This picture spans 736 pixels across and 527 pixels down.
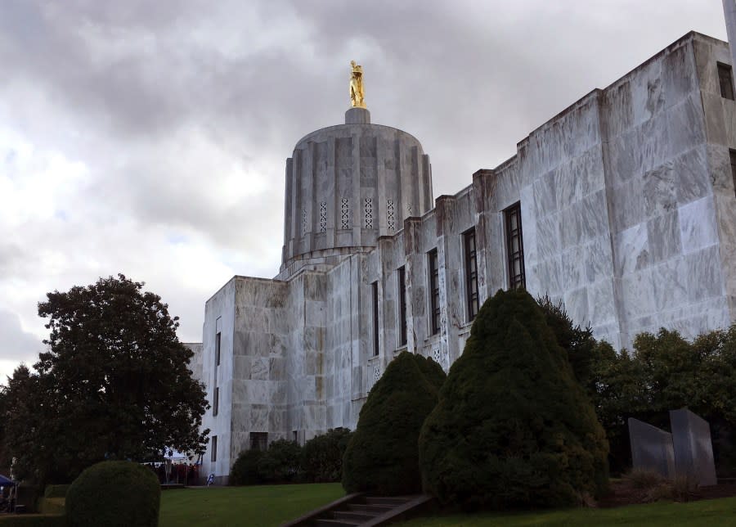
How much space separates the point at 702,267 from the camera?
21.4 m

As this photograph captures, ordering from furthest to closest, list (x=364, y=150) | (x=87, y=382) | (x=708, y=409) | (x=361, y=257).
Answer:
(x=364, y=150) → (x=361, y=257) → (x=87, y=382) → (x=708, y=409)

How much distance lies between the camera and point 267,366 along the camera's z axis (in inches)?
1870

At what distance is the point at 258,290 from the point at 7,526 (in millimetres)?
29708

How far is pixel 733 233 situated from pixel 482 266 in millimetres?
11218

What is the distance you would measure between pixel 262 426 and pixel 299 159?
1982 cm

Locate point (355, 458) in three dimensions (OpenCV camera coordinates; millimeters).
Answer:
(-283, 4362, 16922)

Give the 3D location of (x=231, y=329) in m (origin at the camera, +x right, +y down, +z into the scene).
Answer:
(-8.55, 4.14, 47.53)

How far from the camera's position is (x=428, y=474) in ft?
45.0

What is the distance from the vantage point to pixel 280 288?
49.5m

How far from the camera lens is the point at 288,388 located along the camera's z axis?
156 ft

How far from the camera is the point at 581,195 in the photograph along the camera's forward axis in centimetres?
2594

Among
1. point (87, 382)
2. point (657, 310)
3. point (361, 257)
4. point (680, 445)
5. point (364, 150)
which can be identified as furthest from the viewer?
point (364, 150)

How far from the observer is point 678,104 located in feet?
74.8

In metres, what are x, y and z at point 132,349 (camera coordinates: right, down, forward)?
(-10.42, 3.79, 33.53)

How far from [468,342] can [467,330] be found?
17.4 metres

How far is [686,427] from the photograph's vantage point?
13844mm

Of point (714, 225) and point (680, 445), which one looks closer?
point (680, 445)

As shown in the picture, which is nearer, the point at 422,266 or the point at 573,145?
the point at 573,145

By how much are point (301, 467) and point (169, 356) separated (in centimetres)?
967

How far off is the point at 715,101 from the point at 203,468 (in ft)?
127

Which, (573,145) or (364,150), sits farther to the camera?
(364,150)

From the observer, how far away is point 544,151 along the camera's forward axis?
28.1 meters
